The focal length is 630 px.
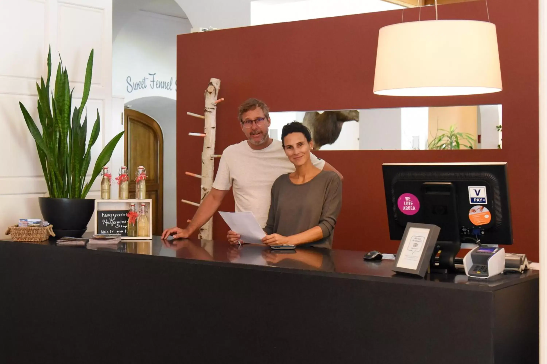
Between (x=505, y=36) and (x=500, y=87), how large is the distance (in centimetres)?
229

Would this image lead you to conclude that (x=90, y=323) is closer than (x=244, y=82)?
Yes

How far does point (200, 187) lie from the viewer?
610 cm

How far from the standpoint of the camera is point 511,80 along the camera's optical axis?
15.1 feet

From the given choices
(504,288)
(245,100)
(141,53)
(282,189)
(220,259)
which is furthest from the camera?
(141,53)

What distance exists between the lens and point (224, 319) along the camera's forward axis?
8.98ft

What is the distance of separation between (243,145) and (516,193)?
6.77 feet

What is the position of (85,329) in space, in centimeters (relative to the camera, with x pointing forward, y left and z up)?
(323, 96, -76)

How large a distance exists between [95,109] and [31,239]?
1.39 meters

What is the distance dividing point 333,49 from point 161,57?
4518 millimetres

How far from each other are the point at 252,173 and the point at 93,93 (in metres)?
1.48

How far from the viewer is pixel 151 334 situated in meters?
2.97

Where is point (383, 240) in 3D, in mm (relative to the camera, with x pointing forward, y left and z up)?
(5078, -891, -471)

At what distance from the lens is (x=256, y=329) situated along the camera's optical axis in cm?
264

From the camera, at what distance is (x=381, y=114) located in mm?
5090

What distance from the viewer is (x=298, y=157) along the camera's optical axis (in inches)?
136

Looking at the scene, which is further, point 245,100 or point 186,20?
point 186,20

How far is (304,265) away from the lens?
8.70 ft

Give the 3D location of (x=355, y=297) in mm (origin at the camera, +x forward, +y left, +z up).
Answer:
(2396, -312, -441)

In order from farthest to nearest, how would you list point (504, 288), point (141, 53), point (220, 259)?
point (141, 53)
point (220, 259)
point (504, 288)

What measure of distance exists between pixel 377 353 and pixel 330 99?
328 centimetres

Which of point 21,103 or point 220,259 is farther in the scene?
point 21,103

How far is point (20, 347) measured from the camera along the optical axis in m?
3.53
